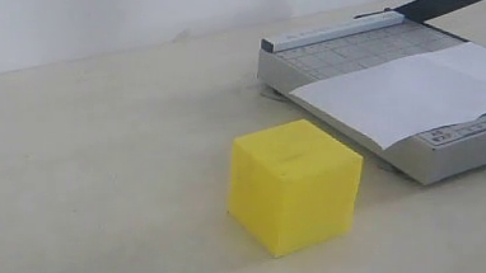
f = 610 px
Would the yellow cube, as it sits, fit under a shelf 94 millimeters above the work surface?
yes
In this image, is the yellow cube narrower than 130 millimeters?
yes
